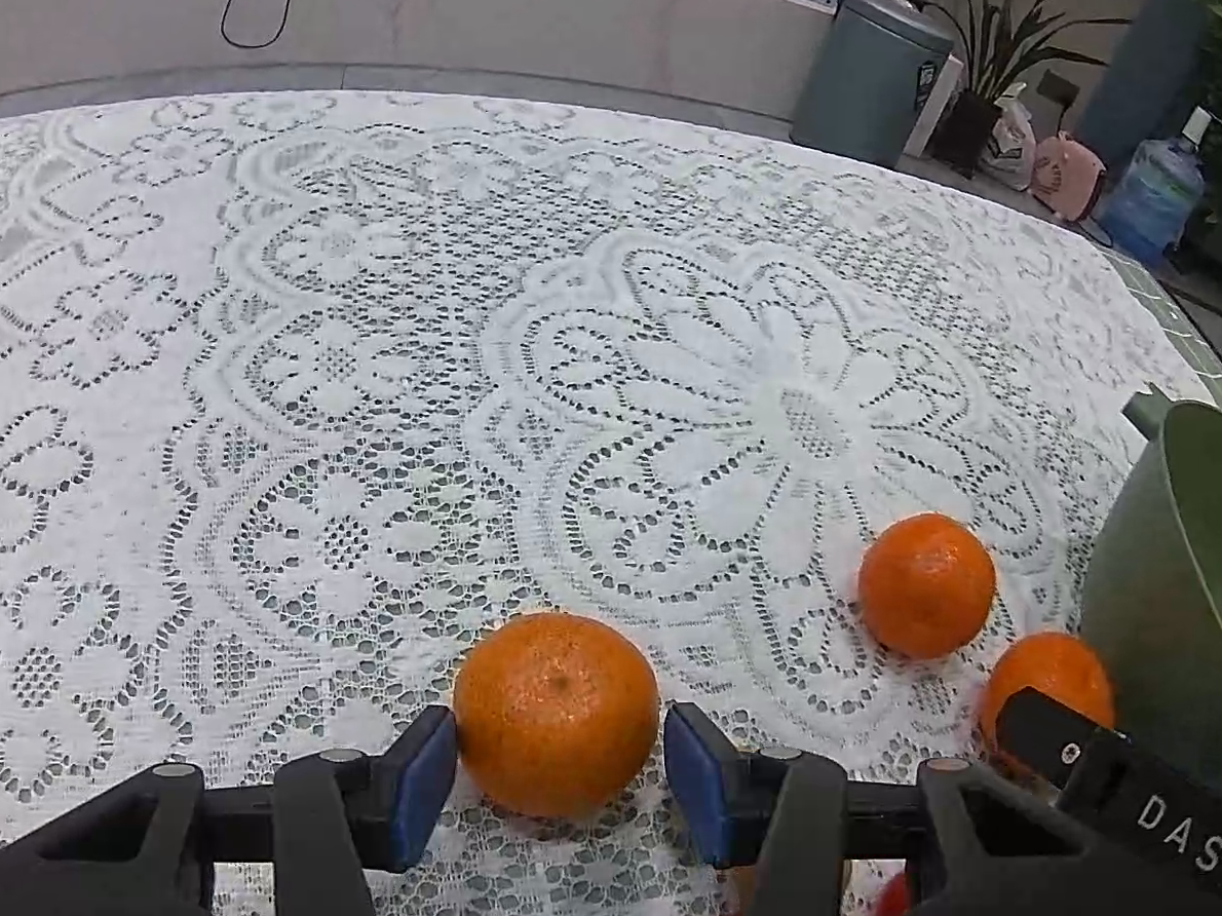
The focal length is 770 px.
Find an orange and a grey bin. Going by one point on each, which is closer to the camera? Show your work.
Orange: at (552, 695), depth ≈ 14.8 cm
Grey bin: at (877, 65), depth ≈ 123.5 cm
Compare the depths: 14.8 < 123.5
Answer: orange
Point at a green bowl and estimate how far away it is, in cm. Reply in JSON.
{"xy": [1209, 528], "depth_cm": 26.2}
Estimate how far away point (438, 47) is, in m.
1.31
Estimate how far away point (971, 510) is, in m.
0.28
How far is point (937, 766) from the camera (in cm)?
9.5
